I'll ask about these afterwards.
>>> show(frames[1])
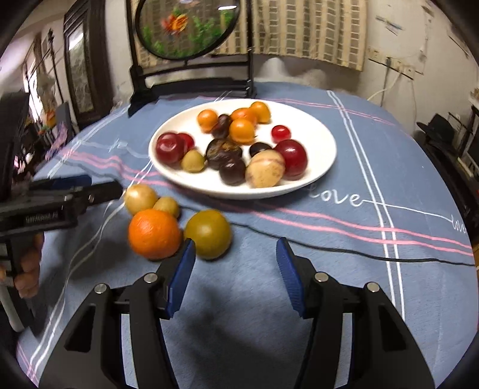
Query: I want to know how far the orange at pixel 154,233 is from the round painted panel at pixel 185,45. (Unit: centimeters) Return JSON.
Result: {"value_cm": 46.8}
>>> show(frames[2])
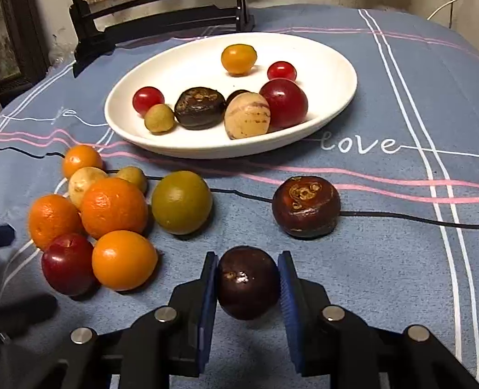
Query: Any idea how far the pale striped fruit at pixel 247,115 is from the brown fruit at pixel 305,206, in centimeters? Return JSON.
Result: {"value_cm": 7.7}
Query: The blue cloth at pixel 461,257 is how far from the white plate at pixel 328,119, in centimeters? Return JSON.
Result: {"value_cm": 13.2}
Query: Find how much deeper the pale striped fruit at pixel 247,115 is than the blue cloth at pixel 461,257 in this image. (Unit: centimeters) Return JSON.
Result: {"value_cm": 6.2}
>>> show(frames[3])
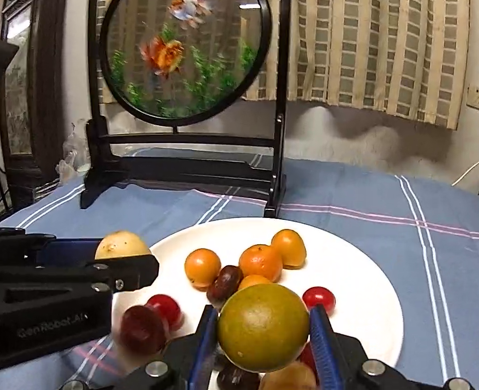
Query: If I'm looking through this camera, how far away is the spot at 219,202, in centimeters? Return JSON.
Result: {"value_cm": 47.0}
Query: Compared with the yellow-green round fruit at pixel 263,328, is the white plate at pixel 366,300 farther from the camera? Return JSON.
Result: {"value": true}
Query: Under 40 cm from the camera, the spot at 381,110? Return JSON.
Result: {"value": false}
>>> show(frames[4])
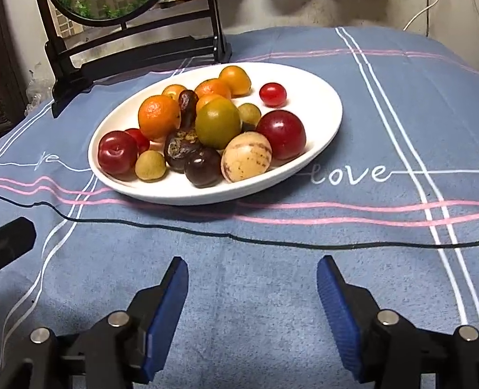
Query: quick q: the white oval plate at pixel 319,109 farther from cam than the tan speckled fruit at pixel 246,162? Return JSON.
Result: {"value": true}
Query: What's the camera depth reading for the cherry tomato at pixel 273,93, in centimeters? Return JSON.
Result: {"value_cm": 29.2}
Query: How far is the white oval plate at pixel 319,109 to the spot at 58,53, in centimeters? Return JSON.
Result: {"value_cm": 52.4}
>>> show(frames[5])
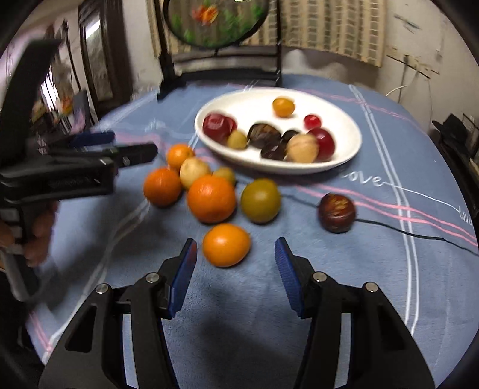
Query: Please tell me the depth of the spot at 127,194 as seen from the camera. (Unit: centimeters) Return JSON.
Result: {"value_cm": 21.3}
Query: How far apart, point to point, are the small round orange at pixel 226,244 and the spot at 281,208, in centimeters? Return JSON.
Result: {"value_cm": 7.3}
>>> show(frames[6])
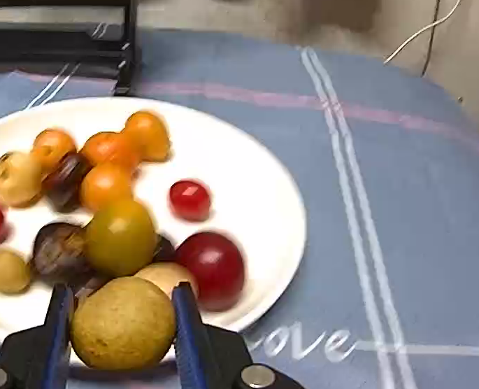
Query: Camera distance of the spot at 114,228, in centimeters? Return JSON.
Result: {"value_cm": 20.6}
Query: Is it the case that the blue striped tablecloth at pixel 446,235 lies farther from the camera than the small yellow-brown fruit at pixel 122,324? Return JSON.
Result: {"value": true}
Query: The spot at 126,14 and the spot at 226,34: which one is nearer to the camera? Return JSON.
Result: {"value": "spot at 126,14"}
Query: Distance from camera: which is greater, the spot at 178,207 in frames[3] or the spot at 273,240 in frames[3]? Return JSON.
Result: {"value": "spot at 178,207 in frames[3]"}
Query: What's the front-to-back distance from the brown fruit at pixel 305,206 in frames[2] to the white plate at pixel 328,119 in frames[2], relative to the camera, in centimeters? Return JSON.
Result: {"value_cm": 3.4}
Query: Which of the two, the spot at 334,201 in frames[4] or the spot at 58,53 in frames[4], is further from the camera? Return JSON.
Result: {"value": "spot at 58,53 in frames[4]"}
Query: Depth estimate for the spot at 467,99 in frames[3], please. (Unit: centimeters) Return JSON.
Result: {"value_cm": 76.4}
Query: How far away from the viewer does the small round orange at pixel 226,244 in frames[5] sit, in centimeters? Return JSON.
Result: {"value_cm": 13.7}
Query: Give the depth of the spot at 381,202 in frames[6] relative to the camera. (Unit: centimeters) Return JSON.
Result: {"value_cm": 33.7}
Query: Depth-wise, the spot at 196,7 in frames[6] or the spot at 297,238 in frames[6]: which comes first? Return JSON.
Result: {"value": "spot at 297,238 in frames[6]"}
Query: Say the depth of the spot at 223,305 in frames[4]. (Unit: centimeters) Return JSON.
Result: {"value_cm": 16.0}
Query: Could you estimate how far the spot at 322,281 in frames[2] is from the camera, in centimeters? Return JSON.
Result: {"value_cm": 14.3}
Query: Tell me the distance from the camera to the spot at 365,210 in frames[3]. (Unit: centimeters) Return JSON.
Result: {"value_cm": 40.8}
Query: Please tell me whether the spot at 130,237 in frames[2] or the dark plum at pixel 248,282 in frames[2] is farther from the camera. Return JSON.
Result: {"value": "spot at 130,237 in frames[2]"}
